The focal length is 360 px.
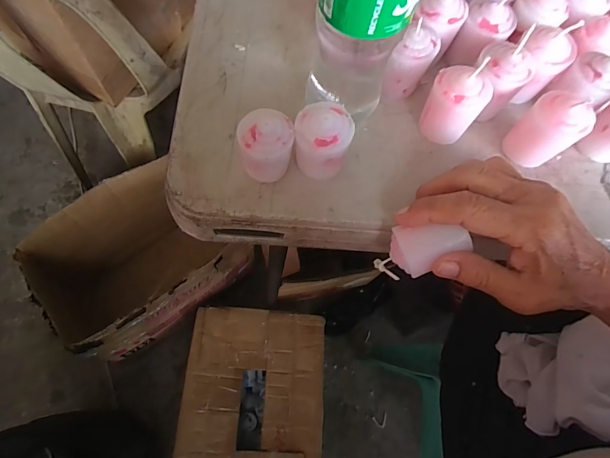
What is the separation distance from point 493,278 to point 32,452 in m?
0.69

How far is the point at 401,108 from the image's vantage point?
307 mm

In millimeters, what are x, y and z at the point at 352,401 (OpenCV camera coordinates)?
(121, 452, 921)

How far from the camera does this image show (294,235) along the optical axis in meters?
0.28

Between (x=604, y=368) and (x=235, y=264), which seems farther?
(x=235, y=264)

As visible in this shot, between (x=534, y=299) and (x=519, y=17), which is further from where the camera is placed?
(x=519, y=17)

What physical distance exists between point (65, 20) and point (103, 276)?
0.64 metres

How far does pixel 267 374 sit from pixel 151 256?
1.768ft

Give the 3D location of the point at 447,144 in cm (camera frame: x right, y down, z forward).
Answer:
(11.0, -6.5, 29.9)

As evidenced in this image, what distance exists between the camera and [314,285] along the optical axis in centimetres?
85.5

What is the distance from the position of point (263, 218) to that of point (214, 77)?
0.436 ft

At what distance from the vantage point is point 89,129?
1.14 m

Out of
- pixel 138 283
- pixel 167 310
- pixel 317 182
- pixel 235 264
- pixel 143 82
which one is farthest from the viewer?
pixel 138 283

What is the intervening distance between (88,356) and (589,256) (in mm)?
805

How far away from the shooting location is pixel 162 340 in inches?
37.17

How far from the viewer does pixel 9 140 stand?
1145 mm

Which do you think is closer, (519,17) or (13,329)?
(519,17)

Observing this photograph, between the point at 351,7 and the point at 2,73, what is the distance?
67.6cm

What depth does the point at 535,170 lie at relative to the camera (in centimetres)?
29.9

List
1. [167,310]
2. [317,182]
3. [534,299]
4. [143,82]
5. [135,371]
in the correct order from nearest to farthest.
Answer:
[534,299] → [317,182] → [143,82] → [167,310] → [135,371]

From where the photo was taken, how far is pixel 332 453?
34.79 inches

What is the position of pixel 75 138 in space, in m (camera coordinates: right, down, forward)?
(-0.752, -0.293, 1.133)

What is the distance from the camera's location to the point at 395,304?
3.204 feet
